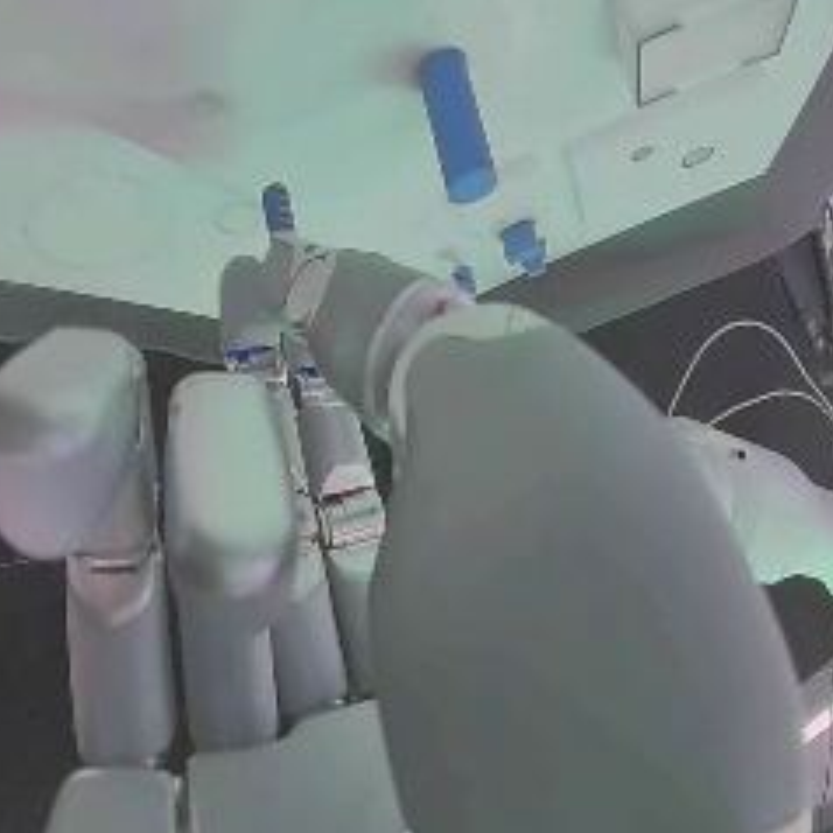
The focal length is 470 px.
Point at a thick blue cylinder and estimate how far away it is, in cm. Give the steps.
Position in the image: (449, 103)
Edge pixels: (438, 50), (475, 200)
Size in pixels = sqrt((475 - 438)^2 + (200 - 50)^2) = 154 px
Actual size: about 4.4 cm
Depth = focal length * actual size / size in pixels = 470 * 4.4 / 154 = 13.4 cm
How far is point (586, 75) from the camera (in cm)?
17.0
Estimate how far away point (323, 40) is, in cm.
12.4
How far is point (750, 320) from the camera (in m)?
0.667
